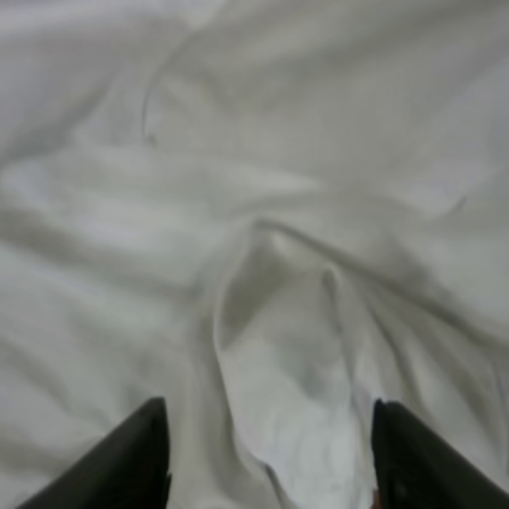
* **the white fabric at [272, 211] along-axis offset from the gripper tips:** 3.1 inches
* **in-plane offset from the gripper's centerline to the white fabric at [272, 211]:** 0.1 inches left / 0.7 inches up
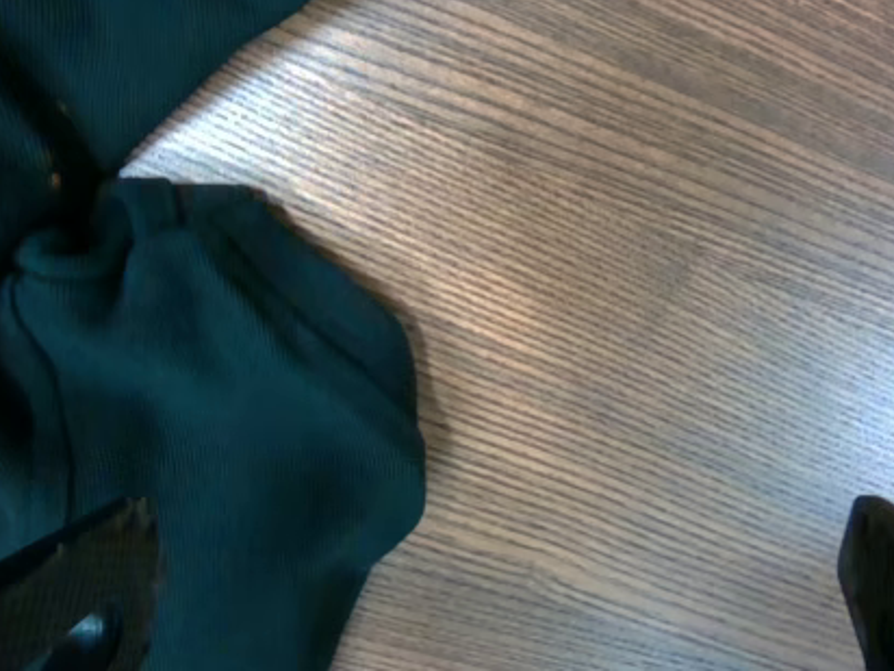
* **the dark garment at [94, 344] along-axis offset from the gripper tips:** 1.8 inches
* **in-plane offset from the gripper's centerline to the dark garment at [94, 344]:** 3.2 inches left / 0.1 inches up
